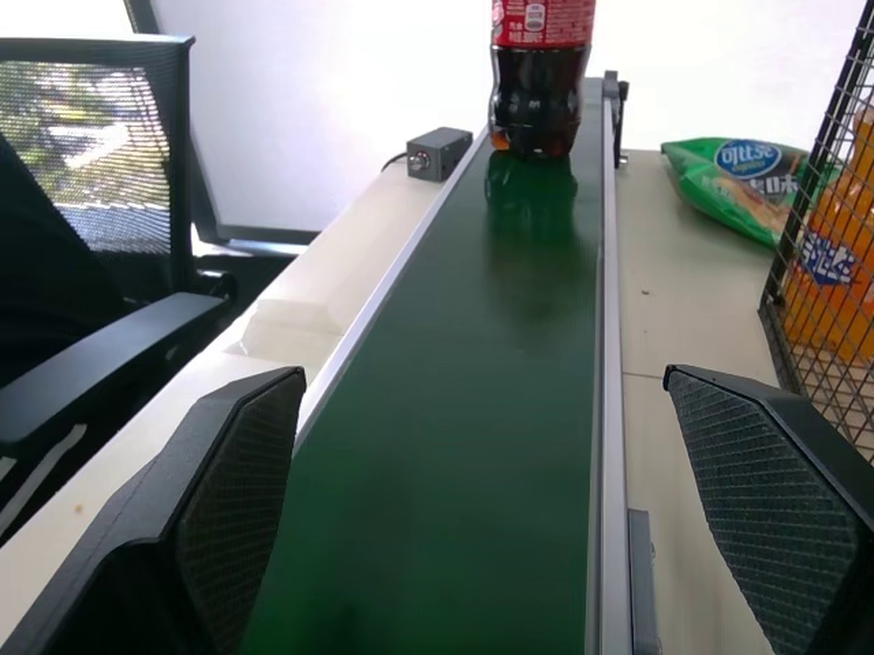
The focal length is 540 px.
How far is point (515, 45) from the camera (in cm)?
30.6
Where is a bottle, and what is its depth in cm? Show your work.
Location: (541, 37)
Opposite edges: (495, 76), (581, 79)
Apparent size = √((581 - 495)² + (79 - 76)²) = 86 px
True size ≈ 5.1 cm
Distance = focal length × true size / apparent size = 540 × 5.1 / 86 = 32.0 cm
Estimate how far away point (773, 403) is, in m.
0.07
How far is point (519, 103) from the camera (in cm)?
32.4
